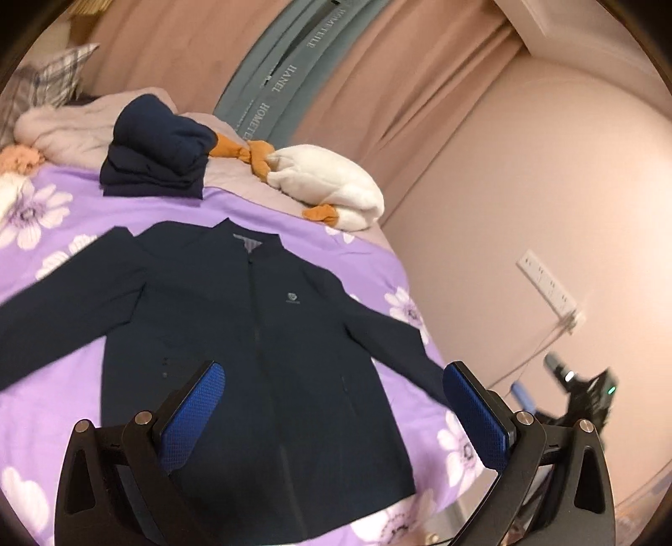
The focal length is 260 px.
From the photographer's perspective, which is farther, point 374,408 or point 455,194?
point 455,194

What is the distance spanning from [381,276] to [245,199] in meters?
0.542

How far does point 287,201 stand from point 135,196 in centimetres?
50.6

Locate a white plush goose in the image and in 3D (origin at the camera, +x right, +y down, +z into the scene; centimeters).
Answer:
(332, 185), at (-0.8, -35.7, 85.2)

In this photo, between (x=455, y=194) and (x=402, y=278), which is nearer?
(x=402, y=278)

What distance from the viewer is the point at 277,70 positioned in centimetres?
95.8

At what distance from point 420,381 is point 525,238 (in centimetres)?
87.8

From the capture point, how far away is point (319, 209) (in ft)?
2.888

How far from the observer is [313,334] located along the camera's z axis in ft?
1.759

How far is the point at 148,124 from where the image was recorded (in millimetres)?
434

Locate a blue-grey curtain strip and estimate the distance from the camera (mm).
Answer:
(277, 72), 963 mm

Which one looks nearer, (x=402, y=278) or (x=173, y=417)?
(x=173, y=417)

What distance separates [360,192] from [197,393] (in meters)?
0.901

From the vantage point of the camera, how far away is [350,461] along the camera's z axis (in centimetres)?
35.7

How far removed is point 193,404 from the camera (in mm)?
79

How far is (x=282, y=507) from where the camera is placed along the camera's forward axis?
24.7 cm

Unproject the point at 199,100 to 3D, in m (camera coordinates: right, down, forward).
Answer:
(-0.698, -0.968, 0.935)

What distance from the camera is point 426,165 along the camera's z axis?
1518 millimetres

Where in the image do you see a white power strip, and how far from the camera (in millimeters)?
(548,288), 813 millimeters

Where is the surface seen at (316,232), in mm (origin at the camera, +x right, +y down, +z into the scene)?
(-61, -185, 841)

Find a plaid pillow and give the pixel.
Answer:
[55, 80]
